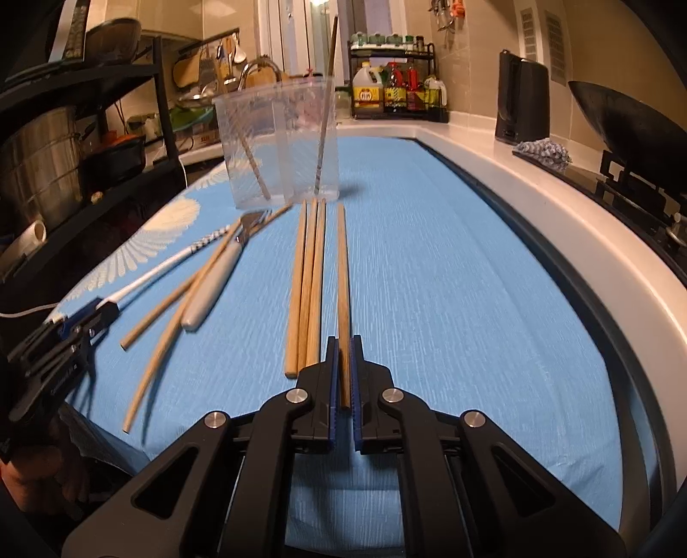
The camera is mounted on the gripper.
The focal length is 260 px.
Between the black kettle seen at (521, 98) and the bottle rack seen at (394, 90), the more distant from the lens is the bottle rack.
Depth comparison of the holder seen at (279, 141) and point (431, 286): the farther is the holder seen at (279, 141).
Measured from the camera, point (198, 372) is 5.0 inches away.
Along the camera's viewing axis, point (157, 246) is 10.5 inches out.
